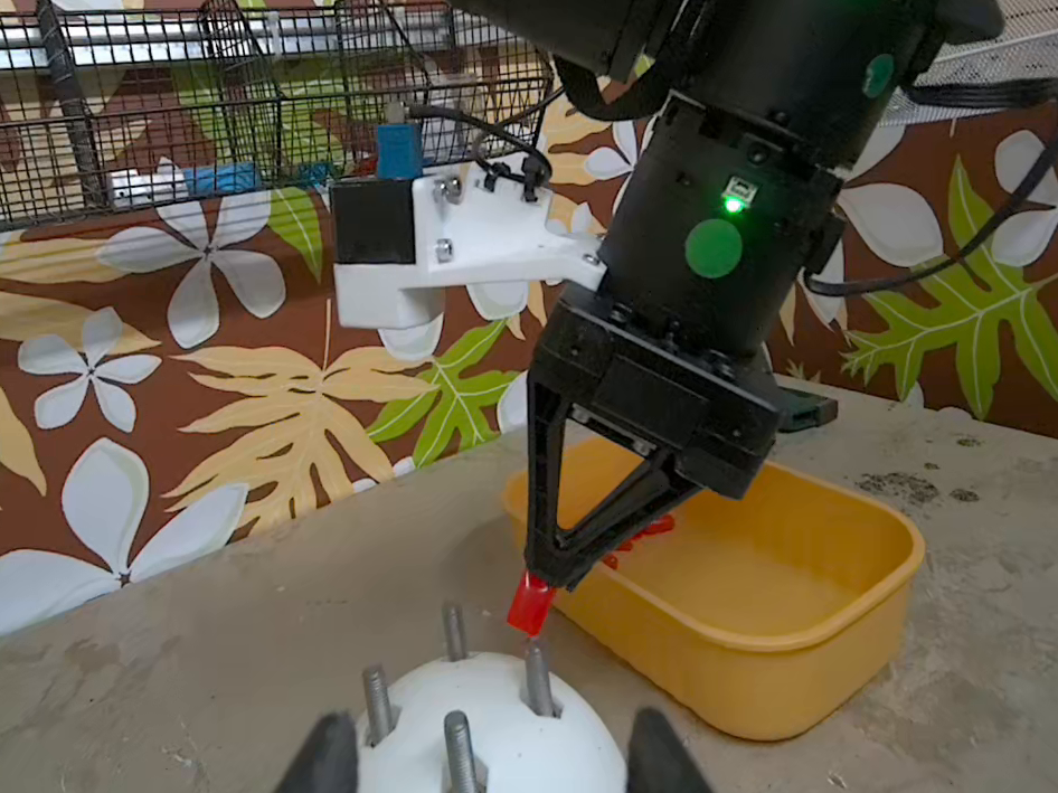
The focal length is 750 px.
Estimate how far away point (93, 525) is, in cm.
61.5
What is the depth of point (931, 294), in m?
0.771
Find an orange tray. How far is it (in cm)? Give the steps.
Pixel: (753, 603)
Opposite edges: (658, 686), (877, 502)
Size in pixels = sqrt((877 - 658)**2 + (686 - 502)**2) = 286 px
True size ~ 16.7 cm
Distance = focal length * true size / size in pixels = 750 * 16.7 / 286 = 43.8 cm
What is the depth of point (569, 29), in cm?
20.8
